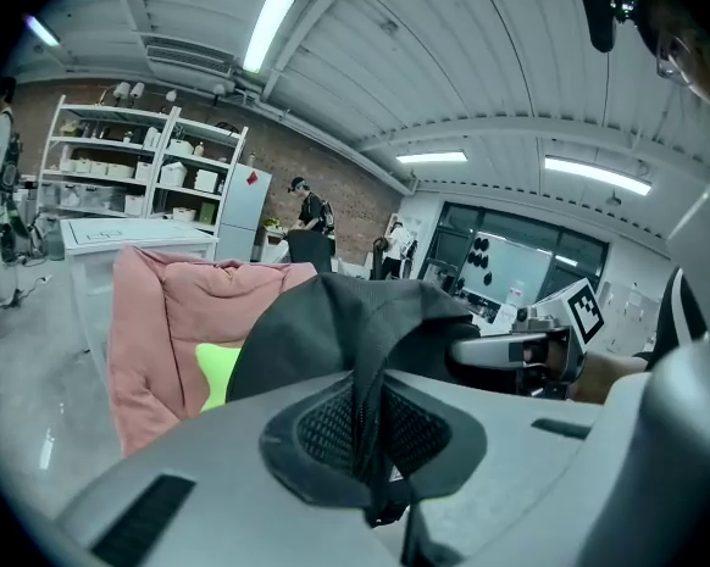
Depth to the spot at pixel [458, 246], please. (Unit: meters) A rough figure will do. 3.9 m
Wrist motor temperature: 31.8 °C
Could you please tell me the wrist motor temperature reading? The wrist motor temperature is 31.8 °C.
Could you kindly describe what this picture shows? A wide-angle view of an indoor workspace shows a gripper by a dark fabric item, with a pink padded seat, white shelves and a few people in the background.
Which is the far one, the spot at pixel [448, 117] or the spot at pixel [349, 227]? The spot at pixel [349, 227]
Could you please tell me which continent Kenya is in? Kenya is in Africa.
Could you check if the spot at pixel [198, 218] is closer to the camera than 4.2 m? Yes
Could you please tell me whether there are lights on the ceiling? Yes, there are.
Tell which is farther away: the spot at pixel [412, 165] or the strap seen at [369, 426]. The spot at pixel [412, 165]
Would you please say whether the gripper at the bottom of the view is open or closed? The gripper looks nearly closed, with dark fabric between its jaws.
